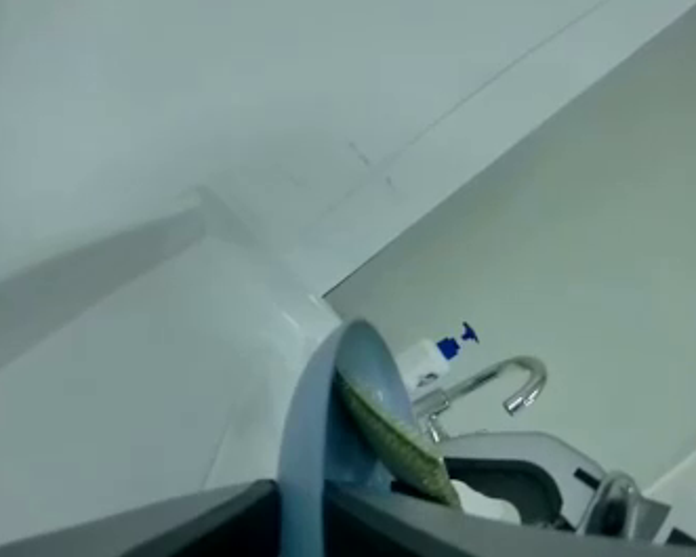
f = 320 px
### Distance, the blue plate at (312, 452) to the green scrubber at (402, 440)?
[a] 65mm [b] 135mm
a

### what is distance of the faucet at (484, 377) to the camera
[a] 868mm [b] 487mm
b

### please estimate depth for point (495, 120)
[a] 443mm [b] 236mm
a

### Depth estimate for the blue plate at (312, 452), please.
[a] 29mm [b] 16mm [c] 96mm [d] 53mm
c

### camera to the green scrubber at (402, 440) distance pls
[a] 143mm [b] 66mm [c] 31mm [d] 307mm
a

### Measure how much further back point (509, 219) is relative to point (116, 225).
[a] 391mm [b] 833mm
a

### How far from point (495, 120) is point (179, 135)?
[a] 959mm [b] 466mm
b

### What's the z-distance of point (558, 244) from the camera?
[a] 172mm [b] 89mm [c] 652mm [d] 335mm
c

